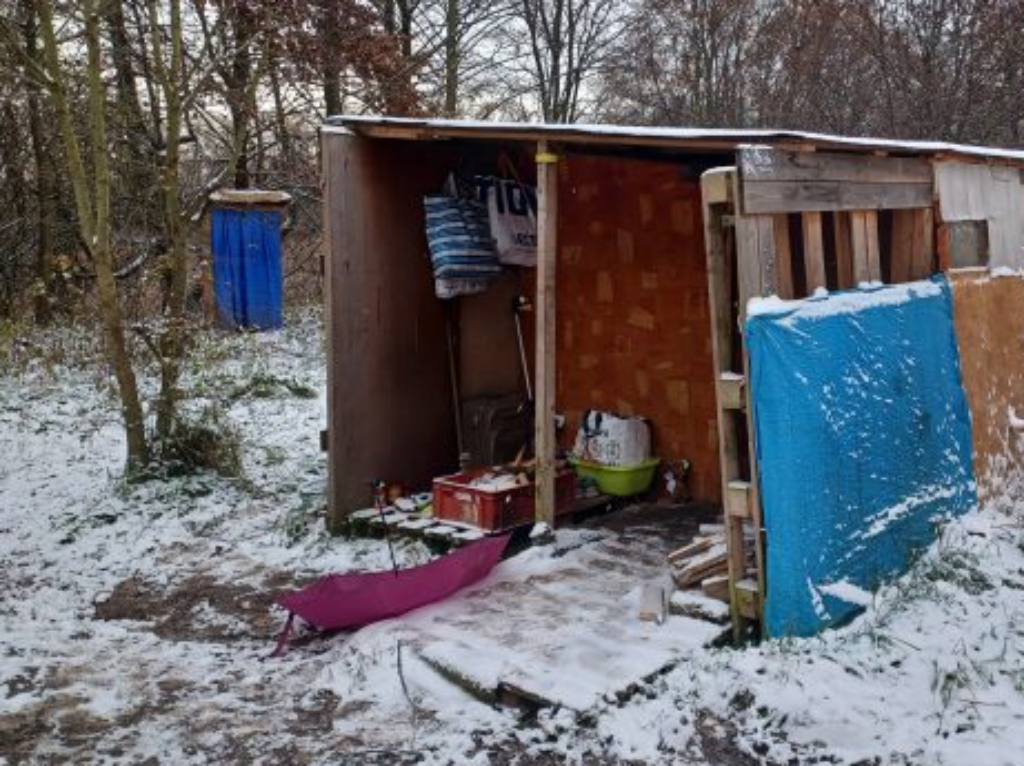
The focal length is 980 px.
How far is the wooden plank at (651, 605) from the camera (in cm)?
461.5
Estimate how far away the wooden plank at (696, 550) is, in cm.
503.9
